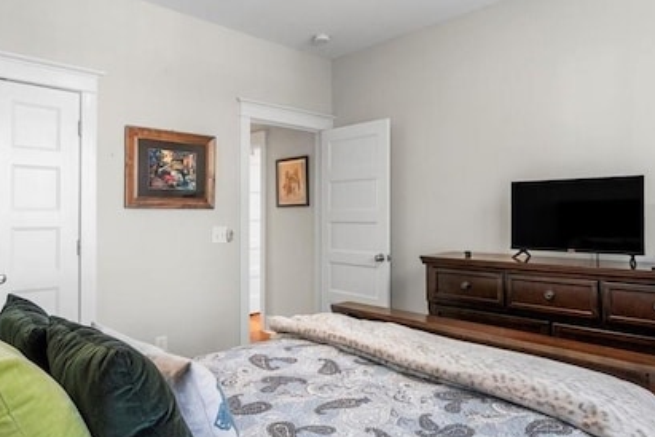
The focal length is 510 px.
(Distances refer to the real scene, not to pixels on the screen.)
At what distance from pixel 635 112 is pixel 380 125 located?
69.1 inches

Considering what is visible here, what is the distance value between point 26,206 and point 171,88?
4.05 feet

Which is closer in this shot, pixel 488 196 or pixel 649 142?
pixel 649 142

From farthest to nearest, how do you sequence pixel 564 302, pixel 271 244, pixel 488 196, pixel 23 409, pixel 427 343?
1. pixel 271 244
2. pixel 488 196
3. pixel 564 302
4. pixel 427 343
5. pixel 23 409

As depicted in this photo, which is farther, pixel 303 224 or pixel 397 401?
pixel 303 224

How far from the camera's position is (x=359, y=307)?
273cm

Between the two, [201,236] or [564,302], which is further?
[201,236]

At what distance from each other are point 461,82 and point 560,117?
81cm

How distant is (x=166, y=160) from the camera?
3.60 meters

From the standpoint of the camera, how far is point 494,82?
350 centimetres

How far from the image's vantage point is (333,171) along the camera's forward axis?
439 cm

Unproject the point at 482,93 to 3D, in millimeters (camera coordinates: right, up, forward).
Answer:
(1106, 892, 3578)

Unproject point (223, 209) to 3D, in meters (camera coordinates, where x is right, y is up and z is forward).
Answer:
(-0.78, 0.07, 3.91)

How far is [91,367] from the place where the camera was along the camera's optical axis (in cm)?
90

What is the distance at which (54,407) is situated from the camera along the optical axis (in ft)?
2.59

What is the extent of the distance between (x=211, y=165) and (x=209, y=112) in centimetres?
40

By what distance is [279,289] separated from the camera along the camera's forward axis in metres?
5.35

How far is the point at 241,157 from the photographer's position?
4003mm

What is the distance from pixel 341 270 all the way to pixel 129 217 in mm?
1752

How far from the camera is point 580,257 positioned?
303cm

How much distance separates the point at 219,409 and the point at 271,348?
93 cm

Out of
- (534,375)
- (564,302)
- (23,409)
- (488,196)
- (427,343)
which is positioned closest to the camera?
(23,409)

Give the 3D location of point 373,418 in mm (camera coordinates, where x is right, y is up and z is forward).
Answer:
(129, -548, 1398)
